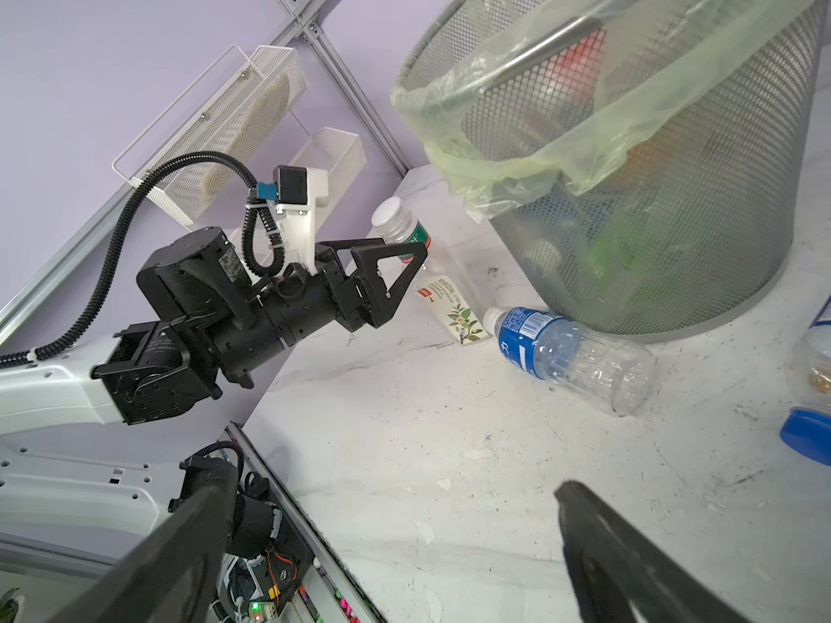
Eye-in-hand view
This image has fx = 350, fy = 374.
1. After rotating the image 360 degrees, is the upright white-capped bottle located at 399,221 on the left or right of the blue-label bottle located at 563,351?
left
2. In this photo, which edge of the upright white-capped bottle located at 399,221 faces toward the blue-label bottle located at 563,351: left or right?
right
3. Hooking the bin located at 677,216 and towing it leftward across the picture would take it which way, away from the centre or toward the centre?
toward the centre
